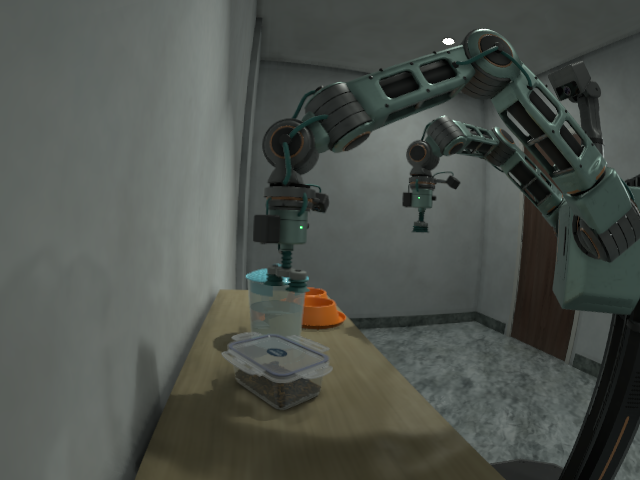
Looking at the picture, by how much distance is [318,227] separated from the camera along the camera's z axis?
3202mm

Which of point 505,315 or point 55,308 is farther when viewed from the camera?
point 505,315

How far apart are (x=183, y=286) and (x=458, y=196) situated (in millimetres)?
3443

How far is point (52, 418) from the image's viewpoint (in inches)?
5.80

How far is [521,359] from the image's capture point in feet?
7.895

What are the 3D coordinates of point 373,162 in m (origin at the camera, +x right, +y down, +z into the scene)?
(0.539, -0.781, 3.263)

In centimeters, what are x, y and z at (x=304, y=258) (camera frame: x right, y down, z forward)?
(-14.9, 17.8, 319.7)

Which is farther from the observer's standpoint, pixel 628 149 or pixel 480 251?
pixel 480 251

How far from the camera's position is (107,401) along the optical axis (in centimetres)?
23.8

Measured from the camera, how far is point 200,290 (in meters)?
0.807

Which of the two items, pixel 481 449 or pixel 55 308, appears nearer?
pixel 55 308

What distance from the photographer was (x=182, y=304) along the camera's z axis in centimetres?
59.4

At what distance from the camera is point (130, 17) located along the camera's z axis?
233 millimetres

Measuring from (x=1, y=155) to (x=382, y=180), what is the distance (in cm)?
332.7

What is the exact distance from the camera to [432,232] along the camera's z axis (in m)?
3.439

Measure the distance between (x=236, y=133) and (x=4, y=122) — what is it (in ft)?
5.600

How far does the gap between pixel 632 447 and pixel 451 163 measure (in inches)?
124.83

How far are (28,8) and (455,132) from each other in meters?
0.773

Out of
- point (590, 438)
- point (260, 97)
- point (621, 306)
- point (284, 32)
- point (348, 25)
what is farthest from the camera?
point (260, 97)

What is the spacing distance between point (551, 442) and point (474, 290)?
2.475 metres

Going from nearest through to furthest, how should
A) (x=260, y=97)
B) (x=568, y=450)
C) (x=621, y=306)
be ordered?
1. (x=621, y=306)
2. (x=568, y=450)
3. (x=260, y=97)

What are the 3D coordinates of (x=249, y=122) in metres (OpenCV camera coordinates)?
(-0.505, -0.842, 2.248)

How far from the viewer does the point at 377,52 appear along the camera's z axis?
2.723m
